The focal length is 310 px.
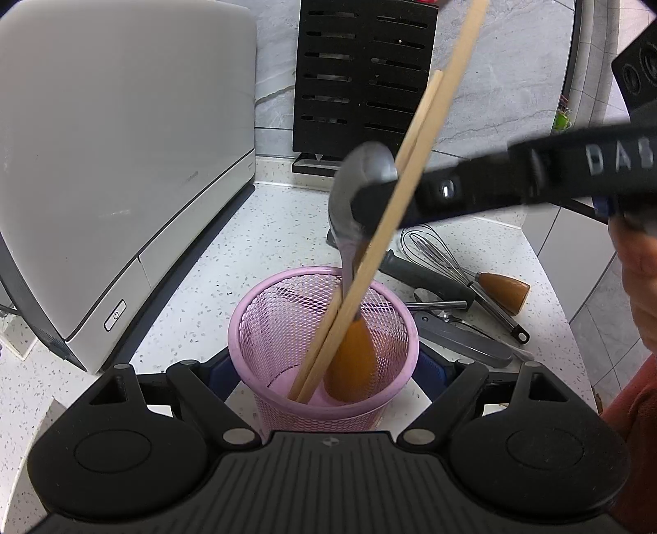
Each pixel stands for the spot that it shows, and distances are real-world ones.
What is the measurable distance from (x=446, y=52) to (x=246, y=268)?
0.375m

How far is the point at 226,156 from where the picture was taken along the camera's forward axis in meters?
0.333

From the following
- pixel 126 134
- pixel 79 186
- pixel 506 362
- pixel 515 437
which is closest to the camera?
pixel 515 437

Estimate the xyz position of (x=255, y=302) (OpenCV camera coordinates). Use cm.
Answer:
(-3.6, 1.2, 14.1)

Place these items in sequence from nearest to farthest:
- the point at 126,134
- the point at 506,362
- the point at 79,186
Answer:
the point at 79,186, the point at 126,134, the point at 506,362

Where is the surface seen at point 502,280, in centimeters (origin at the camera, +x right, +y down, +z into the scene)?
(18.1, 0.2, 28.9)

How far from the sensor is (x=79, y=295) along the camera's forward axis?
5.95 inches

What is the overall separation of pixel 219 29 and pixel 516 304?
41.9cm

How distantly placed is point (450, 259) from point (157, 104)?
34.3cm

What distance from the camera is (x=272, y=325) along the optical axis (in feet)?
0.514

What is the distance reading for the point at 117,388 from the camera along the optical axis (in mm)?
76

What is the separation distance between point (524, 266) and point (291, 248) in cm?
30.4

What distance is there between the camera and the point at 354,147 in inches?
14.50

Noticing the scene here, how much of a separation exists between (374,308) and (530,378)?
0.086 meters

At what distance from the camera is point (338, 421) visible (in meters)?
0.103

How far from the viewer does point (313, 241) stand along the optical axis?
35.2cm

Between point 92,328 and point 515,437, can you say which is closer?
point 515,437

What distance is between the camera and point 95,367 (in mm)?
172

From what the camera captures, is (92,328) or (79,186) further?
(92,328)

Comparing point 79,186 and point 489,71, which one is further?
point 489,71

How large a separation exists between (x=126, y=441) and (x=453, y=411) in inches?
3.11

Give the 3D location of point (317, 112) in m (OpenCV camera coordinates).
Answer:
(-0.018, -0.206, 0.344)

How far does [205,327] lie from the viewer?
247mm
